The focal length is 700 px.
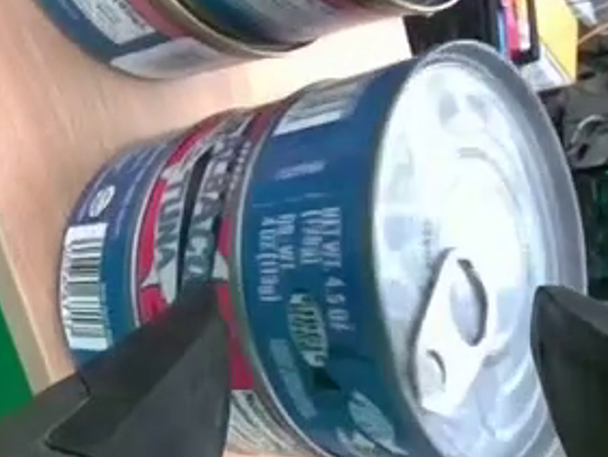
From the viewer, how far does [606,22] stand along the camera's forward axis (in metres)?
2.574

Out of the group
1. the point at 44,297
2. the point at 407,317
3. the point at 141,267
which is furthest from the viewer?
the point at 44,297

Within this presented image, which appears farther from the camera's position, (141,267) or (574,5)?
(574,5)

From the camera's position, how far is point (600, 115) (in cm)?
255.1

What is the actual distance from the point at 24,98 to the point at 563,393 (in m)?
0.132

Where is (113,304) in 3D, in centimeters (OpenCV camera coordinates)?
(-4.0, 1.6, 15.0)

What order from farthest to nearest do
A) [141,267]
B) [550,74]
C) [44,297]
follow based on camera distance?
[550,74] → [44,297] → [141,267]

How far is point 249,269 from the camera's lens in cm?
12.0

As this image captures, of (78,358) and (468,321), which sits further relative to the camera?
(78,358)

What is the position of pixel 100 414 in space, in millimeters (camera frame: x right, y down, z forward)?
(-19, 18, 68)

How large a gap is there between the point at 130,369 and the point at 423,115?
6.5 cm

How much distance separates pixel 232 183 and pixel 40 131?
6.4 cm

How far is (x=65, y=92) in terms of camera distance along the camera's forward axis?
0.563ft

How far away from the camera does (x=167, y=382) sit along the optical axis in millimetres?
76

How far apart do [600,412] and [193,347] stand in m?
0.050

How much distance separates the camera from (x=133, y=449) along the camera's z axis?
0.066m

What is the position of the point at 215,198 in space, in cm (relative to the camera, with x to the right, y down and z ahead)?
(-1.6, -0.6, 13.0)

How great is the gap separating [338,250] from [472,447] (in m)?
0.042

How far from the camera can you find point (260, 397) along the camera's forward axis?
0.127 m

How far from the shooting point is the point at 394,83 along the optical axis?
0.116 m

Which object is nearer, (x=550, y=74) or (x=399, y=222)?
(x=399, y=222)

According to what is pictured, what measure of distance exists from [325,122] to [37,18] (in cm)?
8.9

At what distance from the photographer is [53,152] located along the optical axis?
168 millimetres
